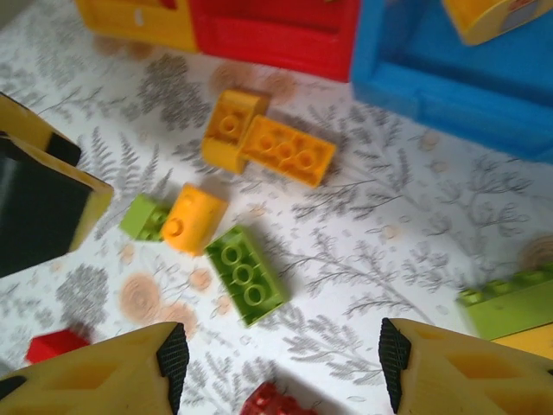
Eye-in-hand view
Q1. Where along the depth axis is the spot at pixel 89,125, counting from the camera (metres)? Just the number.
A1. 0.317

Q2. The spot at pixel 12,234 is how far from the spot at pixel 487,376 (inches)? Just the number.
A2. 6.6

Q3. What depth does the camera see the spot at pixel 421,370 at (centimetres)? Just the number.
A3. 7.0

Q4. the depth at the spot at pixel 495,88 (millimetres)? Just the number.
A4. 219

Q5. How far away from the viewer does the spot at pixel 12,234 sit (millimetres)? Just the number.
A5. 135

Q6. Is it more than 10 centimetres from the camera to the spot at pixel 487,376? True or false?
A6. false

